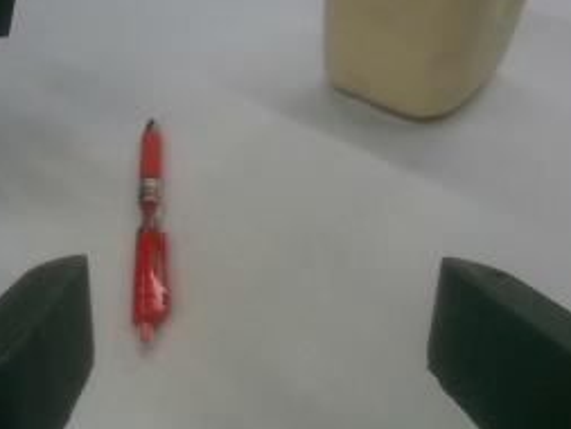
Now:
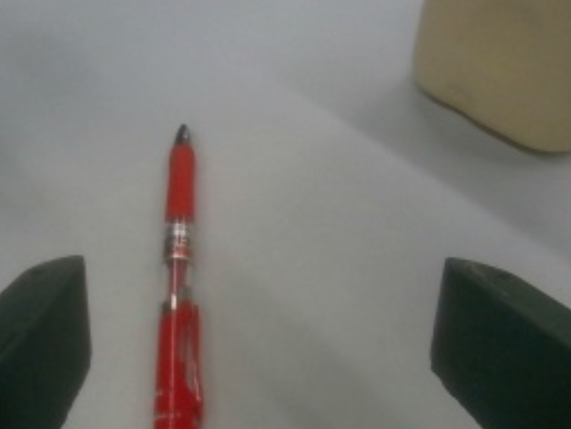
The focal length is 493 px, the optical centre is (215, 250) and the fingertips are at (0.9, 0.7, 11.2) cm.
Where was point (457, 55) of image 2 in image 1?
[350, 52]
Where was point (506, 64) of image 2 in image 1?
[383, 52]
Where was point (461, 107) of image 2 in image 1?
[361, 93]
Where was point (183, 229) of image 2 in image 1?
[153, 182]
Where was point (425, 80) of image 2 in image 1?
[333, 77]
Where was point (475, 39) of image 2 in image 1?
[359, 37]
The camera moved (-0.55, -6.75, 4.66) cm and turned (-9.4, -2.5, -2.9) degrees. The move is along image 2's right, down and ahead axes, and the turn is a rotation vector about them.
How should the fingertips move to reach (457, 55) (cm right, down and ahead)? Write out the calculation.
Same point in image 1: (350, 52)
Lens distortion: small
With the camera's turn undone = (350, 52) rotated by (9.4, 2.5, 2.9) degrees = (399, -45)
Shift in y = -45 - 55 = -100 px
Pixels from centre = -45 - 250 = -295 px
Depth = (focal length * move down - pixels from centre * move ahead) / shift = (493 * (-6.75) - (-295) * 4.66) / (-100) = (-3327.75 - (-1374.7)) / (-100) = -1953.05 / (-100) = 19.5 cm
Right of the camera ~ 9.7 cm
Down from the camera ~ -7.9 cm
Offset = (right, down, depth) - fingertips = (9.7, -7.9, 19.5) - (0.9, 0.7, 11.2) = (8.8, -8.6, 8.3) cm
Between the fingers? no
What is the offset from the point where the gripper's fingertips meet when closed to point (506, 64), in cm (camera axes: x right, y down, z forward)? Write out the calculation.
Same point in image 1: (383, 52)
Lens distortion: small
With the camera's turn undone = (383, 52) rotated by (9.4, 2.5, 2.9) degrees = (436, -43)
Shift in y = -43 - 64 = -107 px
Pixels from centre = -43 - 250 = -293 px
Depth = (focal length * move down - pixels from centre * move ahead) / shift = (493 * (-6.75) - (-293) * 4.66) / (-107) = (-3327.75 - (-1365.38)) / (-107) = -1962.37 / (-107) = 18.3 cm
Right of the camera = (x - centre x) * depth / focal length = (506 - 215) * 18.3 / 493 = 10.8 cm
Down from the camera = (y - centre y) * depth / focal length = (64 - 250) * 18.3 / 493 = -6.9 cm
Offset = (right, down, depth) - fingertips = (10.8, -6.9, 18.3) - (0.9, 0.7, 11.2) = (9.9, -7.6, 7.1) cm
Between the fingers? no
